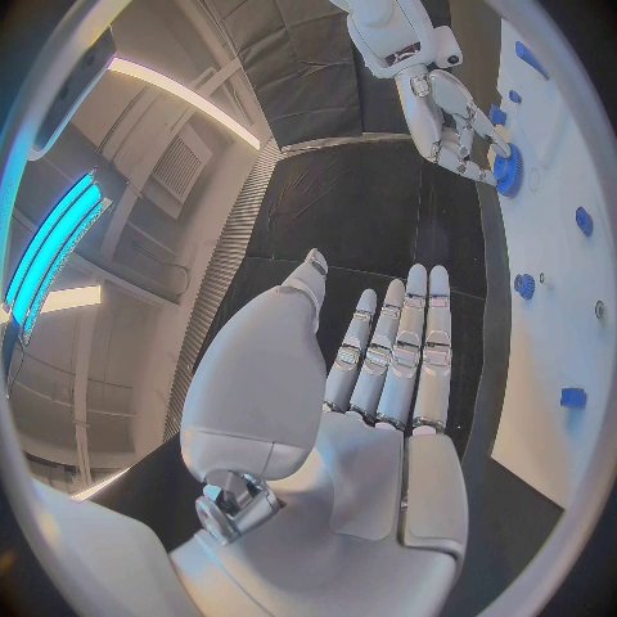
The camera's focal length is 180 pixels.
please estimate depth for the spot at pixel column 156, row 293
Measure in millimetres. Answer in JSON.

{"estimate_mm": 1174}

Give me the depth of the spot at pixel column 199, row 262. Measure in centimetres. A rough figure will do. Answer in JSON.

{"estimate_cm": 134}

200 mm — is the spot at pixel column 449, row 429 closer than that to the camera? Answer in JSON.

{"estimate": false}

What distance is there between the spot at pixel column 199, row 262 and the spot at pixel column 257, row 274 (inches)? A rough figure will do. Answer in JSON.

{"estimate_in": 30}

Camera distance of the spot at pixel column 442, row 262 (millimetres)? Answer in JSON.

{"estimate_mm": 580}

